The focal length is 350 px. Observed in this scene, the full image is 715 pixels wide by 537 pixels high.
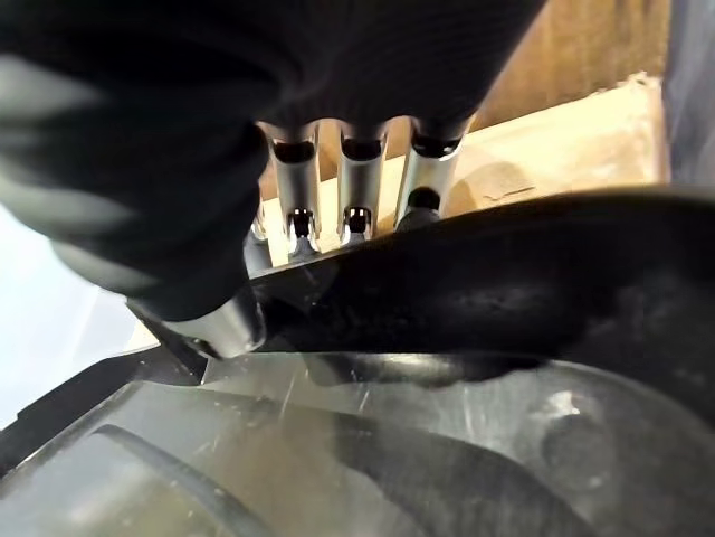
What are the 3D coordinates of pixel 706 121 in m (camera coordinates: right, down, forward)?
(0.110, -0.049, 0.104)

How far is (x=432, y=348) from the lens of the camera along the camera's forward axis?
0.09 meters

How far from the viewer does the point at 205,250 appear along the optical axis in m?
0.06

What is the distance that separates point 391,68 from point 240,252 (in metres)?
0.05

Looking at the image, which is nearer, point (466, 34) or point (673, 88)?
point (466, 34)

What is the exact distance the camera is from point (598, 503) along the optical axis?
61mm

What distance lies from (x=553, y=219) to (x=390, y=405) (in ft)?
0.19

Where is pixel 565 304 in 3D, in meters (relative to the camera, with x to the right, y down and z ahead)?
(0.047, 0.004, 0.073)

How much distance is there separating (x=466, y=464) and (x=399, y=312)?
0.122 feet

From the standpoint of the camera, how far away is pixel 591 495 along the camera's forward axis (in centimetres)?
6.2

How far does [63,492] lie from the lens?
13.3 centimetres

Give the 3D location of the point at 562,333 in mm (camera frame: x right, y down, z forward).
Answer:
(47, 10, 75)

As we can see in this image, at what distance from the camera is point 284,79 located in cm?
5.6

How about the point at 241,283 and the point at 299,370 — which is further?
the point at 299,370

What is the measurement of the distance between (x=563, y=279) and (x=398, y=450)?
53 mm

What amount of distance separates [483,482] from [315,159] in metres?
0.12

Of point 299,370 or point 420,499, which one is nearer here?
point 420,499

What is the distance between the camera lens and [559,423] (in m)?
0.07

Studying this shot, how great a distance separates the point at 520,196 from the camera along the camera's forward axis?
0.14 metres

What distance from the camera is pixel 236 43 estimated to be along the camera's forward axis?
4.7cm

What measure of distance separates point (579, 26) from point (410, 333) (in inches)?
5.09
